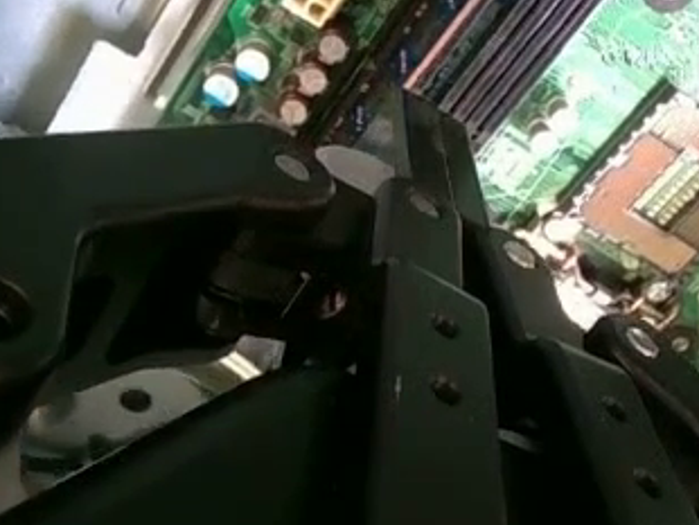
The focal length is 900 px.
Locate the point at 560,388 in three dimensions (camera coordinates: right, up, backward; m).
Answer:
(0.022, -0.013, -0.093)

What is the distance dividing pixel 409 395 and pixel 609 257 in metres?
0.169

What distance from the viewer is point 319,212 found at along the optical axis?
0.109m

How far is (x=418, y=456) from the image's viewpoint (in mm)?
73

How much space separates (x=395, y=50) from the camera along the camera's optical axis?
0.186 metres

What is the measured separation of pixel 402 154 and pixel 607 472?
0.065m

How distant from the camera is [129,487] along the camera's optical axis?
0.226 feet

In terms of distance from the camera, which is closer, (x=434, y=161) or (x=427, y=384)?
(x=427, y=384)

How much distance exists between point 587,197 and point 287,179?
0.134 metres

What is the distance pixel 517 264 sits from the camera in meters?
0.122

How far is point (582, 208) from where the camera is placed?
0.226 meters

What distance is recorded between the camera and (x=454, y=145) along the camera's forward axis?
0.466ft

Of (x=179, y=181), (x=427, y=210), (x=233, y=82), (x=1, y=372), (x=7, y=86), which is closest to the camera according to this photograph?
(x=1, y=372)

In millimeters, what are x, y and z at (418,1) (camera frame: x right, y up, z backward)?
(15, 56, -186)

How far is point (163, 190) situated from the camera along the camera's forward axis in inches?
3.67

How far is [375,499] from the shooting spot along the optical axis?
0.067 m

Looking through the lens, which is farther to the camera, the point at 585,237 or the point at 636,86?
the point at 585,237

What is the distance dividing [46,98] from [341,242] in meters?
0.143

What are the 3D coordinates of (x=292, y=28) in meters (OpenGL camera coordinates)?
(-0.013, 0.053, -0.198)

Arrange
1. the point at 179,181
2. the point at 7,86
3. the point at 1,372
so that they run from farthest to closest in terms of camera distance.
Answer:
the point at 7,86, the point at 179,181, the point at 1,372

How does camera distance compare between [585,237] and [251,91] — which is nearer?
[251,91]

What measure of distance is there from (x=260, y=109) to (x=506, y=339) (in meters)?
0.114
